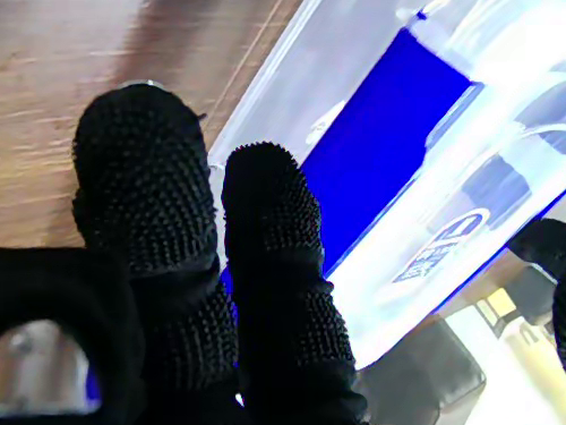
Of the point at [266, 11] and the point at [519, 44], the one sitting further away is the point at [266, 11].
Of the point at [478, 389] and the point at [131, 151], the one sitting further away is the point at [478, 389].
Of the point at [497, 44] and the point at [307, 215], the one sitting further away is the point at [497, 44].
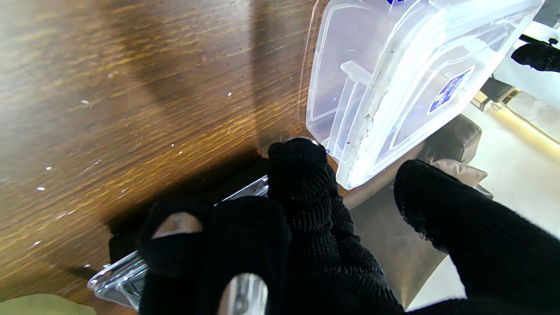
Of the point at [298, 49] and the point at [110, 106], the one sitting further away is the point at [298, 49].
Of the point at [364, 19] and the point at [406, 256], the one sitting further away is the point at [406, 256].
Of the point at [540, 208] and the point at [268, 22], the one sitting further away is the point at [540, 208].
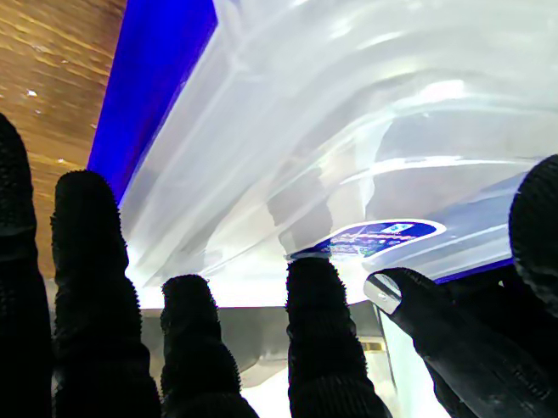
Of the point at [68, 101] and the point at [27, 255], the one sitting further away is the point at [68, 101].
Of the point at [76, 8] and the point at [66, 152], the one sitting further away is the point at [66, 152].
Of the point at [19, 81] and the point at [555, 394], the one sitting further away is the point at [555, 394].
